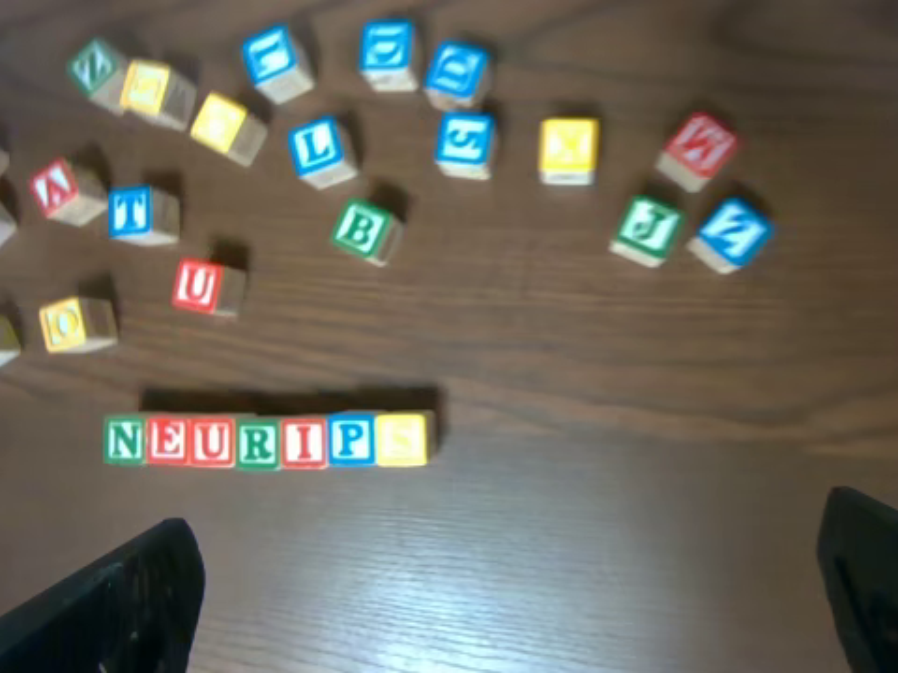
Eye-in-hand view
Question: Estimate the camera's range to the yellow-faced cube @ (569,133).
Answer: 35.3 cm

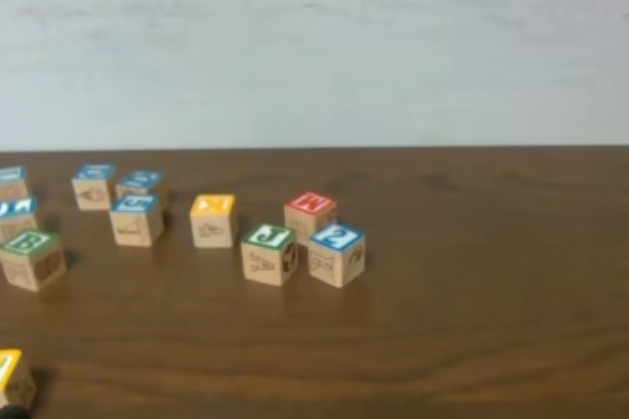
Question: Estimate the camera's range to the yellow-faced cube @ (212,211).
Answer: 44.3 cm

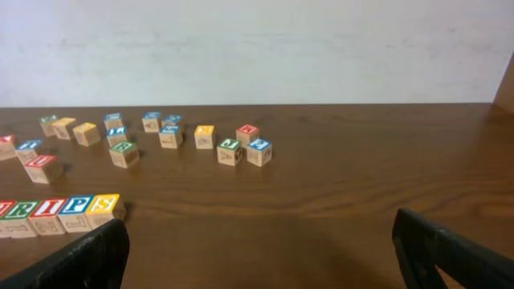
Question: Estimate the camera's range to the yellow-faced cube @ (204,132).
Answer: 44.4 cm

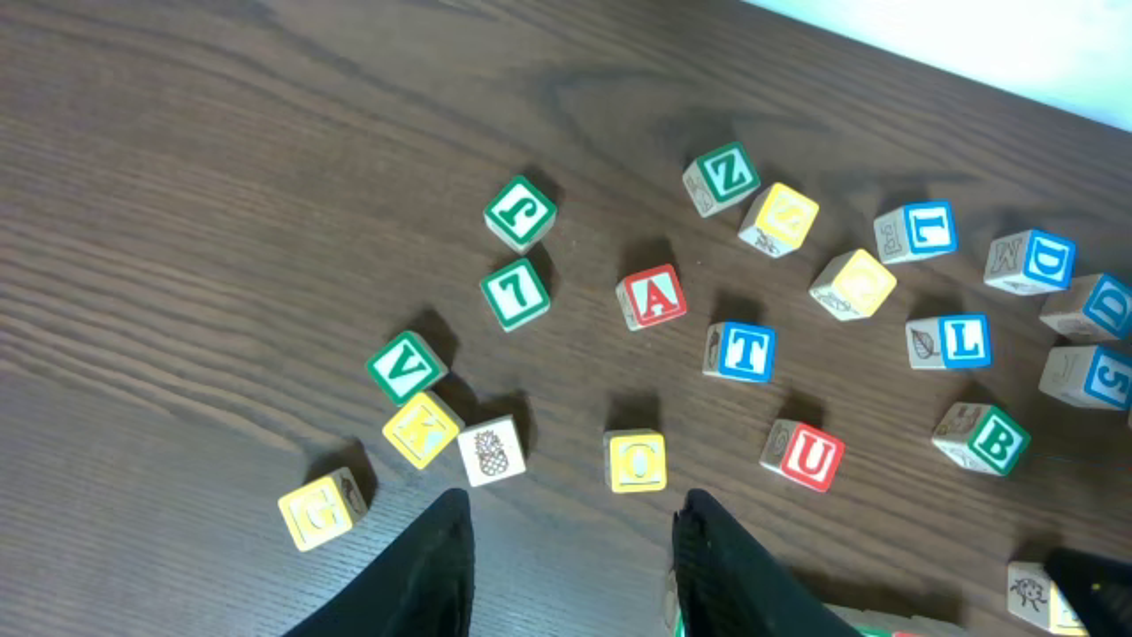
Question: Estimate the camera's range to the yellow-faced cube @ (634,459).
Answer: 31.2 cm

